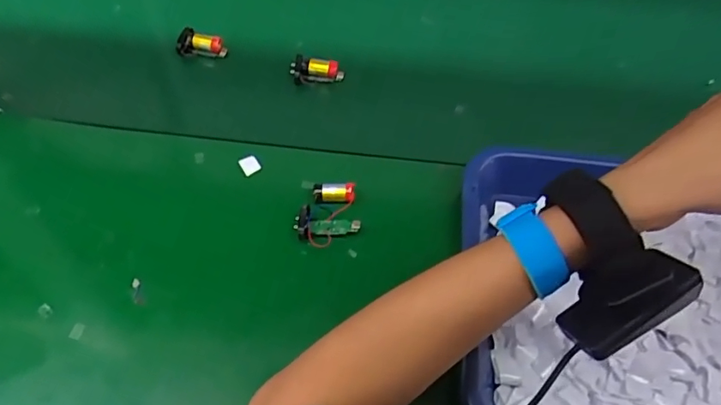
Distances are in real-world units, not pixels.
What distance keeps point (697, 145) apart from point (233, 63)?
47.6 cm

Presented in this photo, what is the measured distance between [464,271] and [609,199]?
79 millimetres

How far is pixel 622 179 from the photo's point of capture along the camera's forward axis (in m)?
0.263

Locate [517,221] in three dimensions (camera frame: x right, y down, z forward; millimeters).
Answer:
(86, 11, 288)

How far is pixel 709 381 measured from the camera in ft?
1.228

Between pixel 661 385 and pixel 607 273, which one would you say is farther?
pixel 661 385

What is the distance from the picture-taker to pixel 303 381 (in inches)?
11.28

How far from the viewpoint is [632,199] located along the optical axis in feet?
0.838

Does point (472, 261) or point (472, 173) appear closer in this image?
point (472, 261)

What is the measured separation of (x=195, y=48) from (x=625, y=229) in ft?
1.517

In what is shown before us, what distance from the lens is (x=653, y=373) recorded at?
14.51 inches

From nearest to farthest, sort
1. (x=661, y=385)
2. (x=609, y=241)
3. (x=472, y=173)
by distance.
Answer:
(x=609, y=241) < (x=661, y=385) < (x=472, y=173)

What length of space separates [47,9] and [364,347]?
565 mm

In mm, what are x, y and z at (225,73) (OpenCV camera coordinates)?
(-163, -155, 608)

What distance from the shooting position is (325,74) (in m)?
0.537

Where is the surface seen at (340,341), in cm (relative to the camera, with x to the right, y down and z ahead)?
(-1.2, 8.0, 29.2)

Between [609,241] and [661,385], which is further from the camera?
[661,385]

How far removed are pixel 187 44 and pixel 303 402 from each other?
41.8cm

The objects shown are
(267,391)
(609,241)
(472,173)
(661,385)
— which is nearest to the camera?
(609,241)

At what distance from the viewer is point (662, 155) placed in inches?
10.39

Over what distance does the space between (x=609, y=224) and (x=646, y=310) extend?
5.4 cm

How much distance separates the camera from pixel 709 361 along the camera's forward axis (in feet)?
1.249

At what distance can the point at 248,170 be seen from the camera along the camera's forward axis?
1.568 feet
